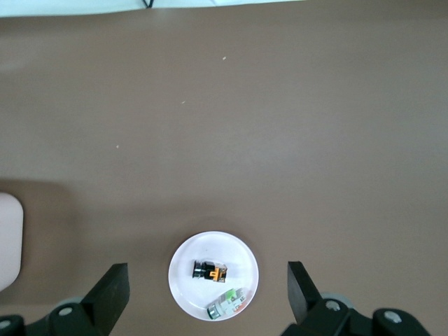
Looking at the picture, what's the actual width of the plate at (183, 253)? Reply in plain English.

Probably around 18.6 centimeters.

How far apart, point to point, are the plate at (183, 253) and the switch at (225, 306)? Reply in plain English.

It's about 13.4 centimeters.

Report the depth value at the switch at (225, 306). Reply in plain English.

About 53.5 centimeters from the camera.

